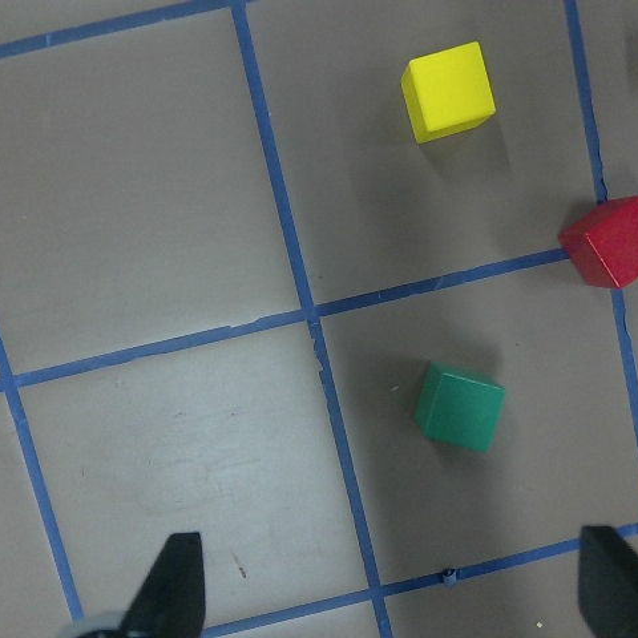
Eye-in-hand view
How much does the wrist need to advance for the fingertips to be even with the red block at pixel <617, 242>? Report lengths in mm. Close to 287 millimeters.
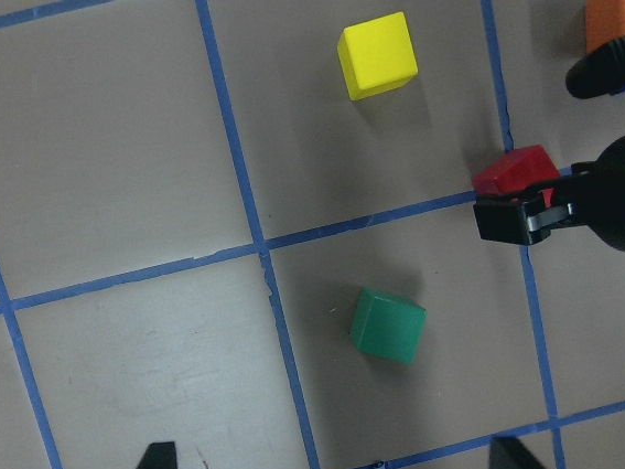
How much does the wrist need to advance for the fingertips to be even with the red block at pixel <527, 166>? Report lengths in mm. Close to 276 millimeters.
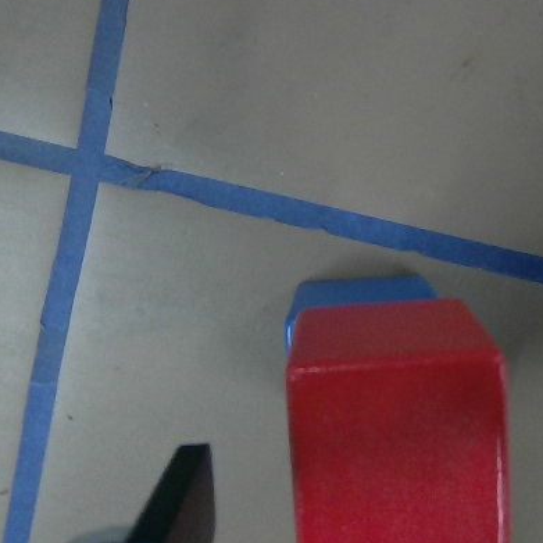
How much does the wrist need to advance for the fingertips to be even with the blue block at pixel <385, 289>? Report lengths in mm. Close to 65 millimeters.
